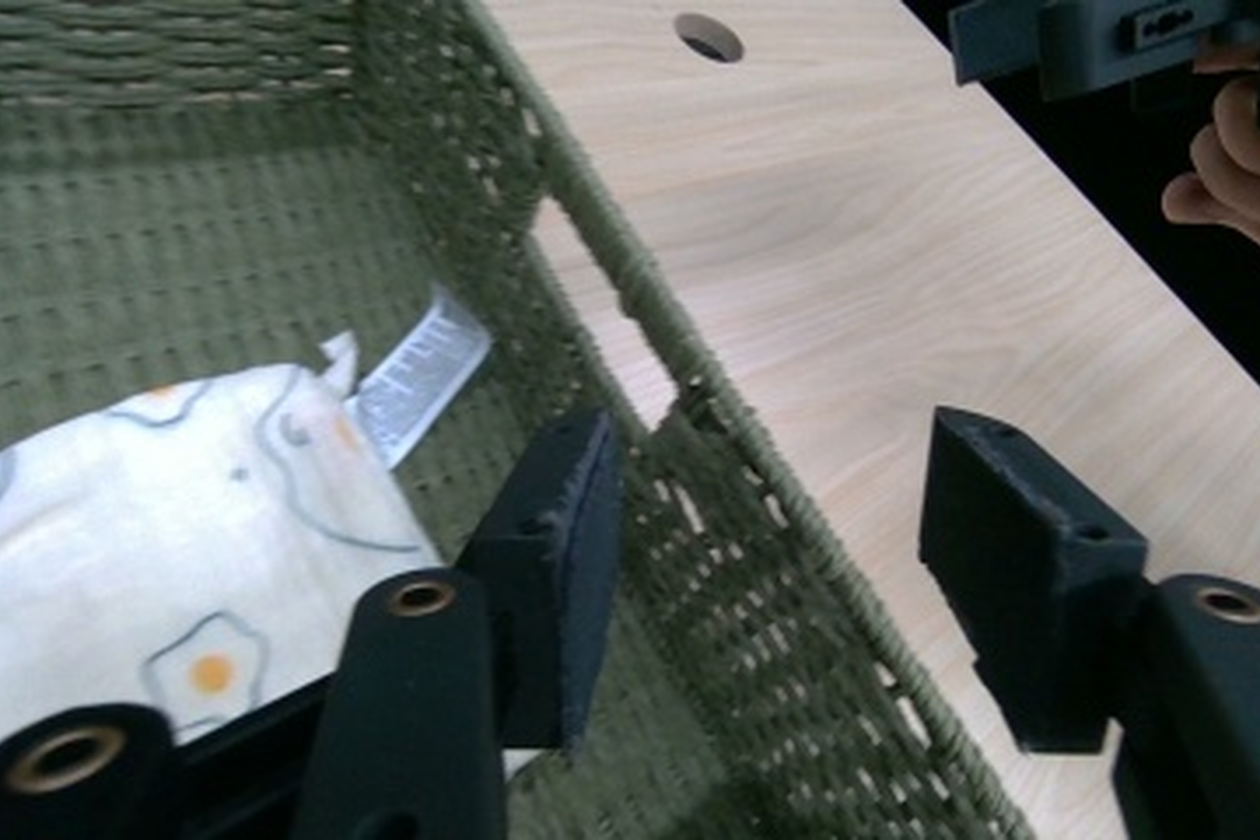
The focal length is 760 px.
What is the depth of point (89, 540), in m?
0.199
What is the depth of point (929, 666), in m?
0.315
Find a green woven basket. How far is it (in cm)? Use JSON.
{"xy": [257, 162], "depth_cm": 30.3}
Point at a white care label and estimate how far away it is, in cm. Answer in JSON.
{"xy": [400, 400], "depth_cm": 27.4}
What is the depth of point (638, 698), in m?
0.253
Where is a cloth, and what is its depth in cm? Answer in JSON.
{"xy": [190, 526], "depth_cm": 21.2}
